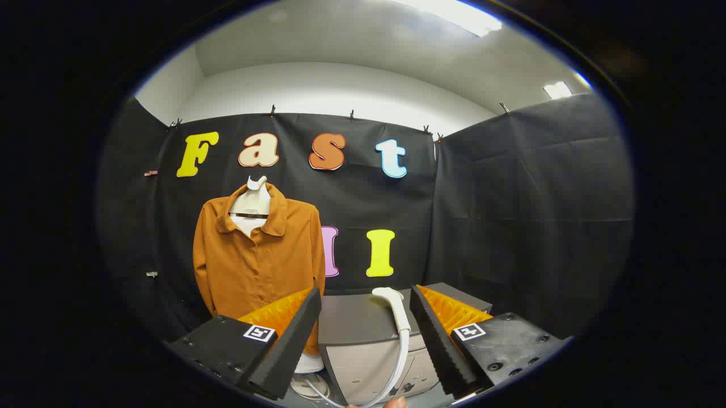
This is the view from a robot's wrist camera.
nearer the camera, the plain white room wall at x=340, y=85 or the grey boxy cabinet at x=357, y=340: grey boxy cabinet
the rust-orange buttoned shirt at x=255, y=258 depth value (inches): 18
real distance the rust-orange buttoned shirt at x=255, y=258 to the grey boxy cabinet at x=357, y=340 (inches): 15
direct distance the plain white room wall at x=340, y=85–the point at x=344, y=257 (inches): 59
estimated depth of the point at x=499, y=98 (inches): 56
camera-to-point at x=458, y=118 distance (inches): 61
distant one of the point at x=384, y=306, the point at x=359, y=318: point at x=384, y=306
